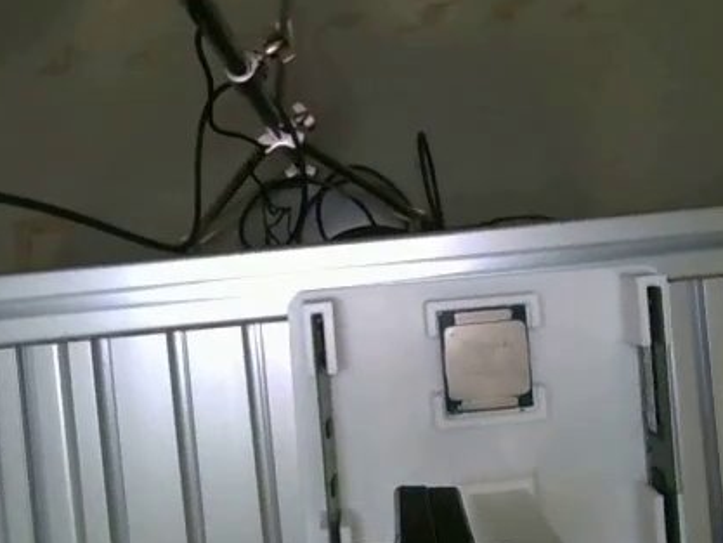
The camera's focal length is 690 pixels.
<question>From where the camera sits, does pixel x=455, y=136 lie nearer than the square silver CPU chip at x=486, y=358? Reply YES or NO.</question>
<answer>NO</answer>
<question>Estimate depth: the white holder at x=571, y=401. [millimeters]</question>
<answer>roughly 356 mm</answer>
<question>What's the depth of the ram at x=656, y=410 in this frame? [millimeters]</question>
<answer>roughly 341 mm</answer>
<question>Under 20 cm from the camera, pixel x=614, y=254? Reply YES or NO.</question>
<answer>NO</answer>
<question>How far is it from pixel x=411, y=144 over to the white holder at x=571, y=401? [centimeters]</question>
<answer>roughly 91.5 cm</answer>
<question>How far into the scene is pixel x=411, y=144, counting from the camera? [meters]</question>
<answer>roughly 1.222 m</answer>
